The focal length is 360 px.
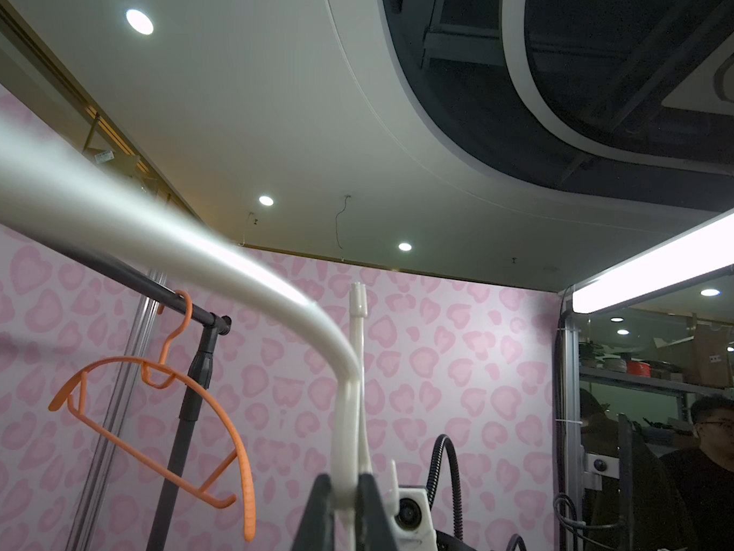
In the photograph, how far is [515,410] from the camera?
32.67 inches

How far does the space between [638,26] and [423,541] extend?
2.059 metres

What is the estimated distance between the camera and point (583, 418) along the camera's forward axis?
811 millimetres

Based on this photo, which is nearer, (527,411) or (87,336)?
(87,336)

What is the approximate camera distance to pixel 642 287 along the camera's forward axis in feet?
2.074

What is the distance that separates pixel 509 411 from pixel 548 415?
0.085 meters

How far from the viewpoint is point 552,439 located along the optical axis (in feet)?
2.668

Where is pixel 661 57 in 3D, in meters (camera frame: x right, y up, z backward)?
(1.254, 0.868, -1.658)

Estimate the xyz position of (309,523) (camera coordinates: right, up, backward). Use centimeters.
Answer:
(-1.2, -4.8, -7.2)

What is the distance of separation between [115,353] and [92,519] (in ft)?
1.096

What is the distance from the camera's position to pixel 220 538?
744 mm

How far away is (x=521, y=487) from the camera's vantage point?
2.572 ft

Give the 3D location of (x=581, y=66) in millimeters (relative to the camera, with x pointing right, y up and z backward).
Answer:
(1000, 913, -1789)

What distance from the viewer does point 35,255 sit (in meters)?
0.573

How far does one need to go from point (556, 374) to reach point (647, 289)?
29.0cm

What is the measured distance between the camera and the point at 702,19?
1.510 m

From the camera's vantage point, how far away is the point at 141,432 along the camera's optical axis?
0.796m

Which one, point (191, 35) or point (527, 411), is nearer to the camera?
point (527, 411)

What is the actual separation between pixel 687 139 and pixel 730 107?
22.9 centimetres

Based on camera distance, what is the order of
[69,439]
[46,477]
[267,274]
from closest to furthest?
1. [267,274]
2. [46,477]
3. [69,439]

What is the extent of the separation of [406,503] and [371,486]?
24.3cm

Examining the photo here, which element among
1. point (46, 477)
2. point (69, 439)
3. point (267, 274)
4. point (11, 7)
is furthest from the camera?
point (11, 7)

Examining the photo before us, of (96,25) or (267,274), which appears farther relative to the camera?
(96,25)
